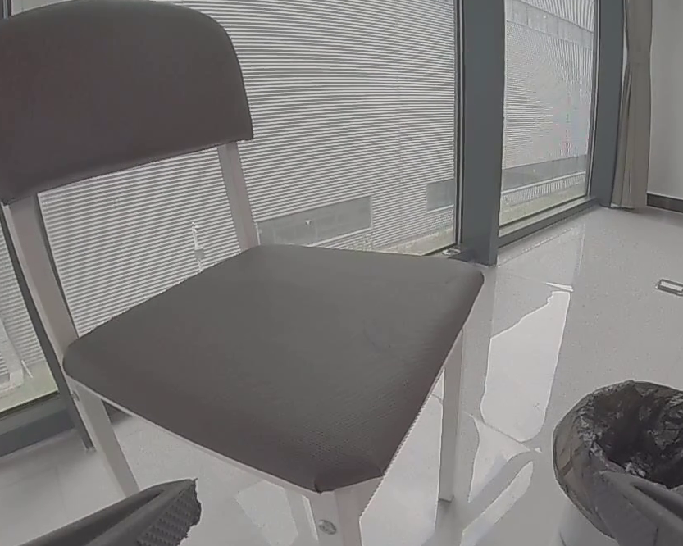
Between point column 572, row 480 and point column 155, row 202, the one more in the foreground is point column 572, row 480.
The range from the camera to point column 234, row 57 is 60.1 centimeters.
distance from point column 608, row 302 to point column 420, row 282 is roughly 117.9 centimeters
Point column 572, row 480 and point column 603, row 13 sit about 283.6 centimeters from each other.
